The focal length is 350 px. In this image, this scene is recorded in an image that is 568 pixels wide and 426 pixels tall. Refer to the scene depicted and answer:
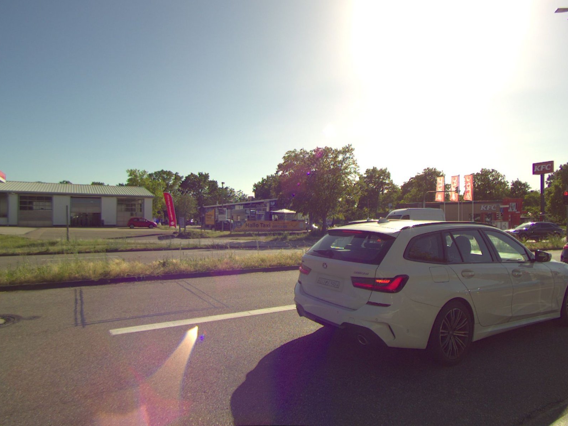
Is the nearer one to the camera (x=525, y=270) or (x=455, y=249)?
(x=455, y=249)

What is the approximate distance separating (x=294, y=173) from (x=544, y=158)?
75131 mm

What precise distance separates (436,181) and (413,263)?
60.1 metres

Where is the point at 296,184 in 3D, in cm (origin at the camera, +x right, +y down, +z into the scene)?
(109, -240, 3084)

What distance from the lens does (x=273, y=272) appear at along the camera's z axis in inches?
355

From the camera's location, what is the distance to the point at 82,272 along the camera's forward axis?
7529 millimetres

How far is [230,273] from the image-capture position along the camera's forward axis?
8823 mm

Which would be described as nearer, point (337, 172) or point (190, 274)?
point (190, 274)

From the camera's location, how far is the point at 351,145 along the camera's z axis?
33516 mm

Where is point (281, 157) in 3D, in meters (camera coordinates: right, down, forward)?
(-0.21, -5.07, 33.49)

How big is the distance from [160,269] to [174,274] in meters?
0.37

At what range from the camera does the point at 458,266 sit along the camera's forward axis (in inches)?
151

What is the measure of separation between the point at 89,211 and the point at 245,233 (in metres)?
31.0

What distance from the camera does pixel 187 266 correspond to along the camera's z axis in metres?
8.79

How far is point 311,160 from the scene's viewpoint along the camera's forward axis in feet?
106

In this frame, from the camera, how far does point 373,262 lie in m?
3.47

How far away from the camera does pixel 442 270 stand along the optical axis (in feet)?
12.1

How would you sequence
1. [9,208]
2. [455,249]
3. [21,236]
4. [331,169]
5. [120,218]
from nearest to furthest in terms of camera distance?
[455,249] < [21,236] < [331,169] < [9,208] < [120,218]

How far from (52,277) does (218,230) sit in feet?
87.2

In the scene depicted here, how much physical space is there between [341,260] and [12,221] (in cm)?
5551

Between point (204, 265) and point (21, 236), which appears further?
point (21, 236)

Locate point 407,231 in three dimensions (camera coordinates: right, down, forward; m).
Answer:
(1.31, 0.19, 3.74)

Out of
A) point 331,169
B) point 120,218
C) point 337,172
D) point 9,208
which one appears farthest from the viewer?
point 120,218
